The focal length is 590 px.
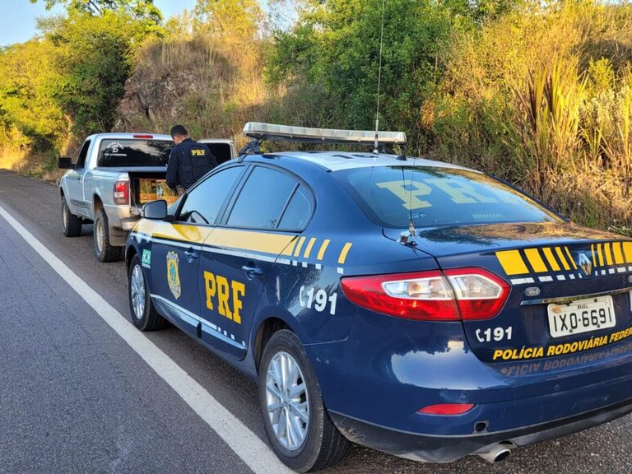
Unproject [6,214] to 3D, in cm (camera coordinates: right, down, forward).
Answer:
(-721, -53, 1426)

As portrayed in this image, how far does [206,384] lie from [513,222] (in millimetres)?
2284

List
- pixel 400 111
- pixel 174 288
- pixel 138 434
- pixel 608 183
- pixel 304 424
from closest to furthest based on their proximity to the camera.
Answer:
pixel 304 424 < pixel 138 434 < pixel 174 288 < pixel 608 183 < pixel 400 111

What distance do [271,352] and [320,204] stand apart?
2.62 feet

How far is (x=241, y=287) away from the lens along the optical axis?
335 centimetres

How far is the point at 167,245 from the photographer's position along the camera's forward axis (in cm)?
453

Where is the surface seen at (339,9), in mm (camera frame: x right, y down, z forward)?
(462, -4431, 11494)

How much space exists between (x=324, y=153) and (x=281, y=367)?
149cm

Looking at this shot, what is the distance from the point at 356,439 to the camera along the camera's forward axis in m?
2.54

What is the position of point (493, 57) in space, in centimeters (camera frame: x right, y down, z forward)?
(255, -259, 835)

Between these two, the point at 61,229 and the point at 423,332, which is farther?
the point at 61,229

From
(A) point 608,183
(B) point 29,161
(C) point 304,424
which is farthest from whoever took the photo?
(B) point 29,161

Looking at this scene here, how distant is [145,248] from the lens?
16.4ft

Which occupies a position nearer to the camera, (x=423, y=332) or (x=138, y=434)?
(x=423, y=332)

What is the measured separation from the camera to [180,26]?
102 ft

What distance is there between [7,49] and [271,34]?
123ft

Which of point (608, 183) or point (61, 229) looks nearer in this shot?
point (608, 183)

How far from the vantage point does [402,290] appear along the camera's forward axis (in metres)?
2.34

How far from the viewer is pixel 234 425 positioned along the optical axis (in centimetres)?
340

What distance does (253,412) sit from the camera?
3.57 metres

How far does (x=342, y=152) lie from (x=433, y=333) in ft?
6.51

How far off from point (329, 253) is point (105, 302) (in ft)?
13.8

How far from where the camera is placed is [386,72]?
9.34 meters
